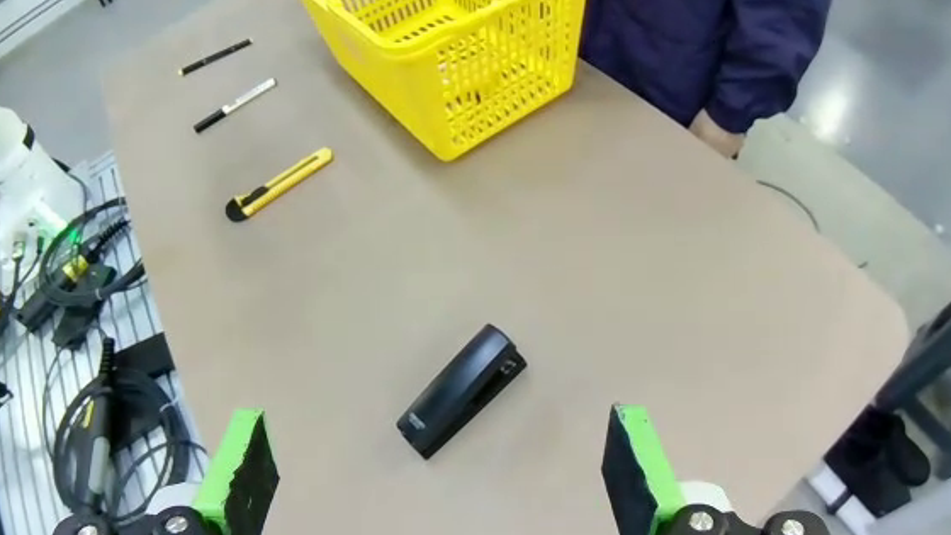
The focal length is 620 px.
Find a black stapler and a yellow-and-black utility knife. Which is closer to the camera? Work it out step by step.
Black stapler: pixel (462, 389), depth ≈ 46.8 cm
Yellow-and-black utility knife: pixel (279, 185), depth ≈ 70.9 cm
Compare the depths: 46.8 < 70.9
Closer to the camera: black stapler
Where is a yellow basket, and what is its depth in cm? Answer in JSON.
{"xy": [447, 0], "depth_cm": 85.9}
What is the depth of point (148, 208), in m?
0.755
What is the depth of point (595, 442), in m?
0.462
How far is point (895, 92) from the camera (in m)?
1.753
